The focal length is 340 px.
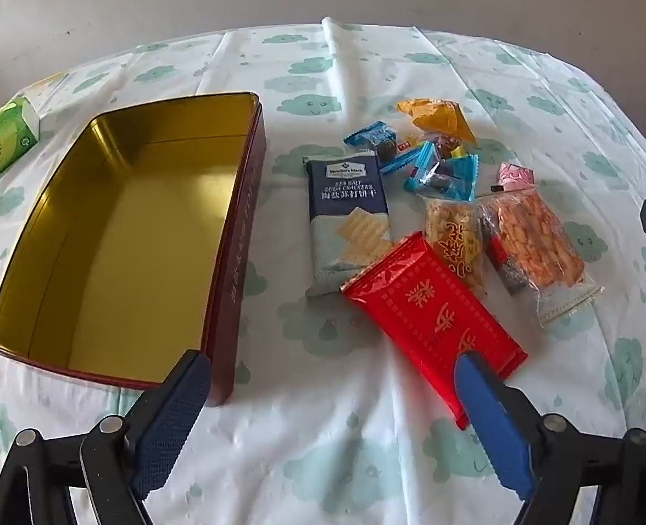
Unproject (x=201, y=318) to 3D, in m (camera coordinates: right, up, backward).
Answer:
(-0.077, -0.035, -0.205)

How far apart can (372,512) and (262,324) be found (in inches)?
5.06

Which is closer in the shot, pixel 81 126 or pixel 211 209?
pixel 211 209

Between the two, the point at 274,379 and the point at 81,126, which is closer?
the point at 274,379

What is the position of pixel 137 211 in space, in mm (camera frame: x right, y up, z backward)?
(-156, 42, -252)

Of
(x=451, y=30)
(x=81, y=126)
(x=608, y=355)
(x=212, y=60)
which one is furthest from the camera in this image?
(x=451, y=30)

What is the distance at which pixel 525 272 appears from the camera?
17.8 cm

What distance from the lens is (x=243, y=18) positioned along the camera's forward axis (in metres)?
0.939

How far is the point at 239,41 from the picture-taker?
1.435ft

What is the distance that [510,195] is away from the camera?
20.9 centimetres

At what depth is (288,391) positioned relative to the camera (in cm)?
18.2

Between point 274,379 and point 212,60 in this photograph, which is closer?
point 274,379

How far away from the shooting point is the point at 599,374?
0.575 ft

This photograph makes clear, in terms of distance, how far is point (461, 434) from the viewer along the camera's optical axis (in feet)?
0.543

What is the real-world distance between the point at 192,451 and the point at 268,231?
156 millimetres

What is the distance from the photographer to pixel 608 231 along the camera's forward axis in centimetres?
24.5

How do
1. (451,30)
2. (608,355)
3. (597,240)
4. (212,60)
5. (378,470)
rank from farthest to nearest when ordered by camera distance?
(451,30) → (212,60) → (597,240) → (608,355) → (378,470)

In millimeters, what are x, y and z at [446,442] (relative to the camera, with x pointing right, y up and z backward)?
(69, -102, -163)

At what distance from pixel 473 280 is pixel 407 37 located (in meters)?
0.457

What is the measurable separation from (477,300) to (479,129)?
0.222 m

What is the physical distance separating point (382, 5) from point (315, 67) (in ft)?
2.842

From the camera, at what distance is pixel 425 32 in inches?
18.57

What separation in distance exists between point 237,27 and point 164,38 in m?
0.285
